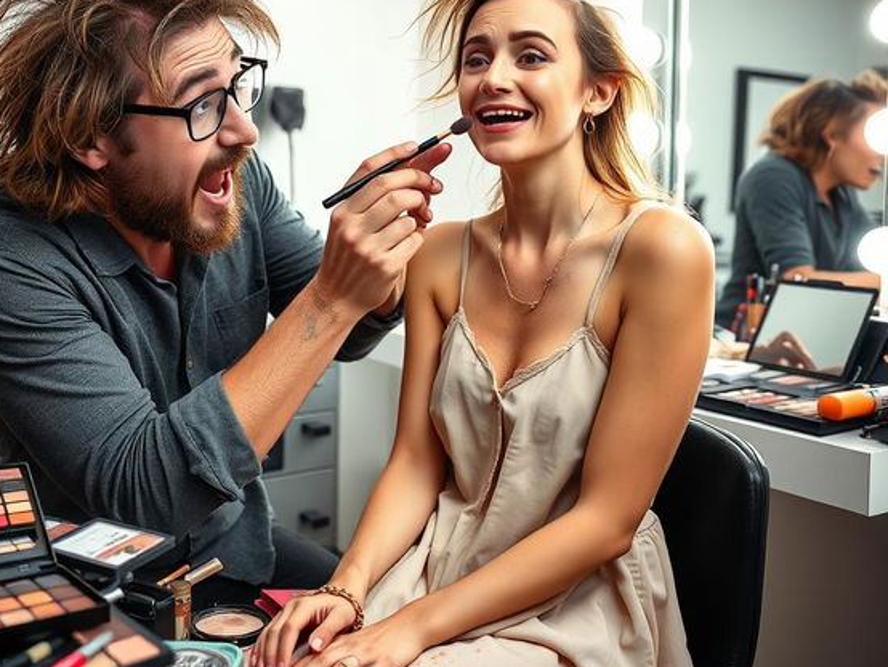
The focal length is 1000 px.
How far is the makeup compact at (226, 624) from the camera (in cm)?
87.9
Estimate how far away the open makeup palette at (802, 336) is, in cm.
180.4
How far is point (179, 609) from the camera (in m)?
0.78
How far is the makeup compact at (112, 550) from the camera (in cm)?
72.8
